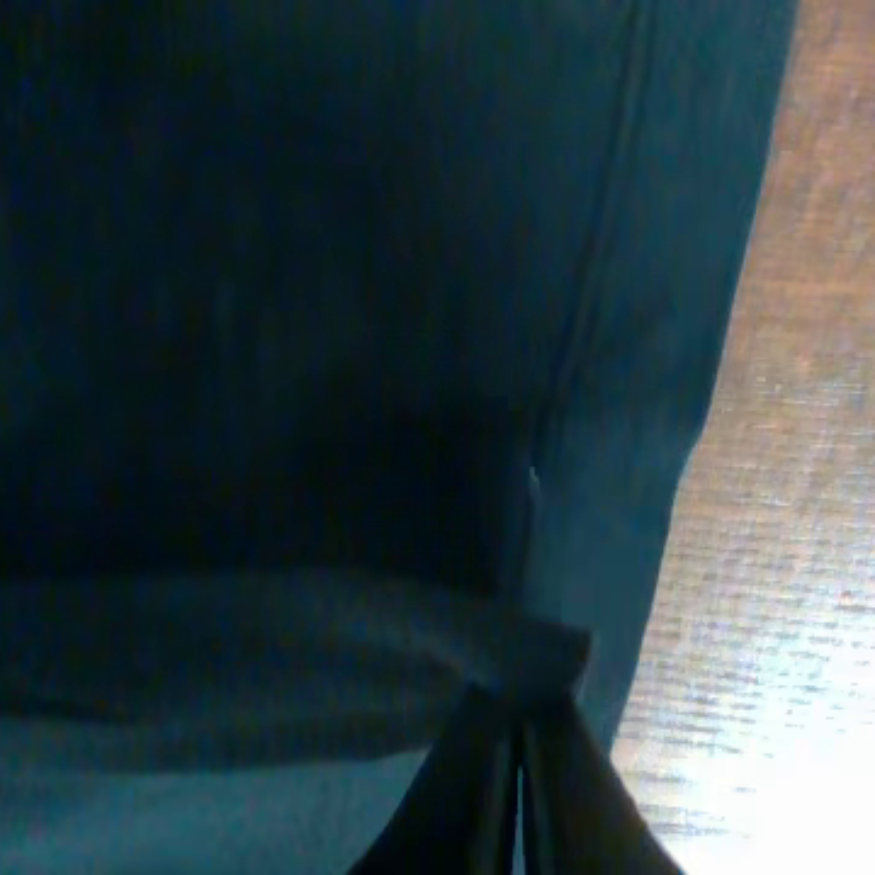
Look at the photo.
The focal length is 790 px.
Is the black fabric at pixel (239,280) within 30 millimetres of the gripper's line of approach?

no

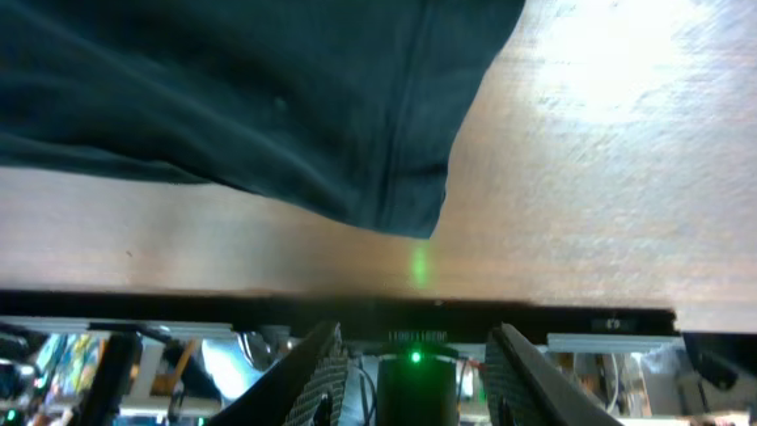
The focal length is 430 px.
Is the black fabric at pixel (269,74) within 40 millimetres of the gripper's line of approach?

no

